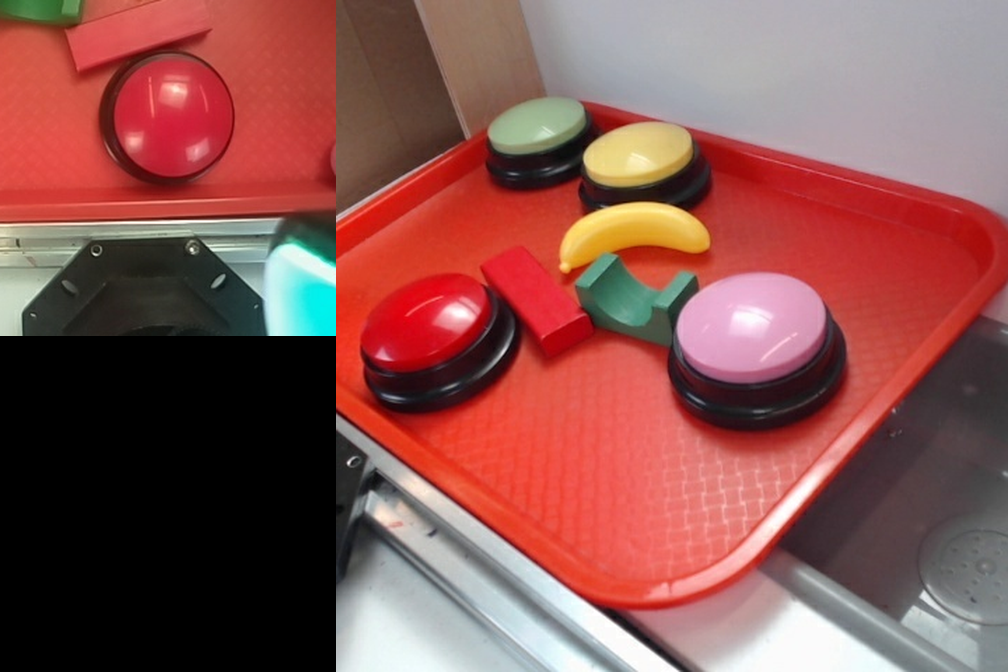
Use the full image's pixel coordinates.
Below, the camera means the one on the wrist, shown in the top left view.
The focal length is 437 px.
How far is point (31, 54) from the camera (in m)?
0.288
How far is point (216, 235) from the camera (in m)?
0.282
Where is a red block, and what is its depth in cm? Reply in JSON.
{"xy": [140, 28], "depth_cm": 27.3}
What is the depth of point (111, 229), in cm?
28.1
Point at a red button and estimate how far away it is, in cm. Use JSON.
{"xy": [170, 113], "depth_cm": 25.8}
